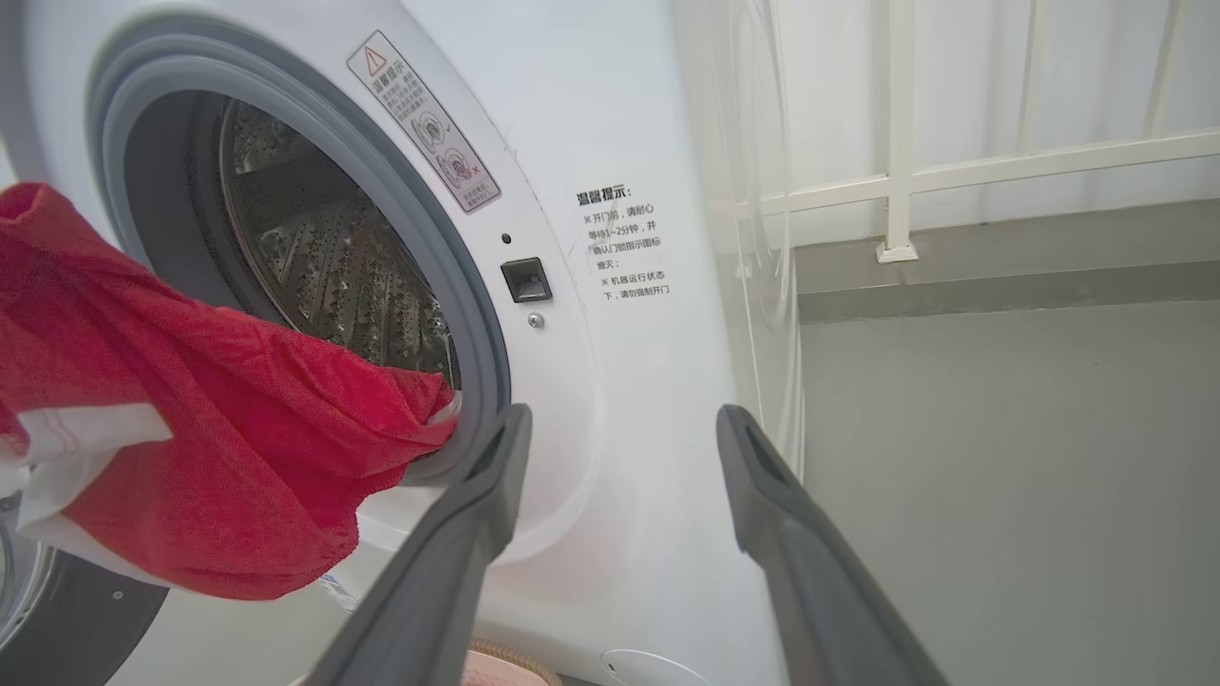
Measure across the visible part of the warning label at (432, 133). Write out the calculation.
True size ~ 8.4 cm
Opposite edges: (362, 44), (487, 202)
Size in the image = sqrt((487 - 362)**2 + (202 - 44)**2) = 201 px
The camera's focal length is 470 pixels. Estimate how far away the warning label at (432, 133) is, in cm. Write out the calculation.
Depth = focal length * true size / size in the image = 470 * 8.4 / 201 = 19.6 cm
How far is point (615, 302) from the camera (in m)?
0.202
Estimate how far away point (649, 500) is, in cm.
26.2
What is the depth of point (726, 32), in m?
0.194
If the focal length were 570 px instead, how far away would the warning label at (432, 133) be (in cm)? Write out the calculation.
Depth = focal length * true size / size in the image = 570 * 8.4 / 201 = 23.8 cm
